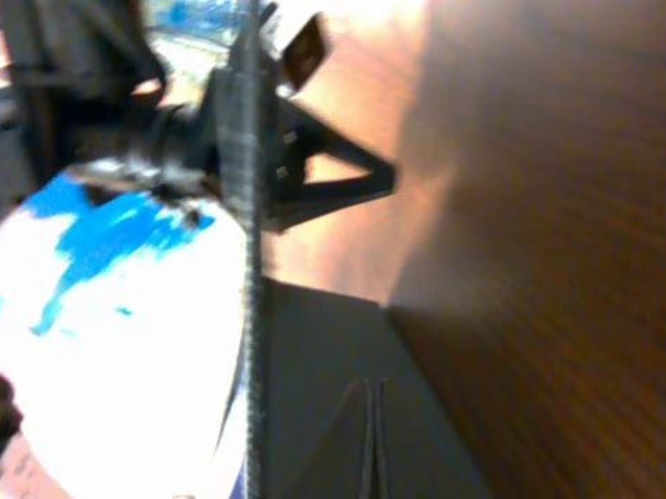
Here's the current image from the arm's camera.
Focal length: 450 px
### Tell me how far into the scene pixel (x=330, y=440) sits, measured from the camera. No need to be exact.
Approx. 7 cm.

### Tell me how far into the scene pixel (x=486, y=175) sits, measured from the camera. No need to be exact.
Approx. 20 cm.

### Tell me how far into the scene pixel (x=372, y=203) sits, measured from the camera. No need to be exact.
Approx. 34 cm.

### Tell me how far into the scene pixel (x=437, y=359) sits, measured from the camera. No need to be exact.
Approx. 21 cm.

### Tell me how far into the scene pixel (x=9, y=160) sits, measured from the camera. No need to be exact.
Approx. 25 cm.

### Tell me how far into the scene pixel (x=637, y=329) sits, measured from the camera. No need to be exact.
Approx. 12 cm.

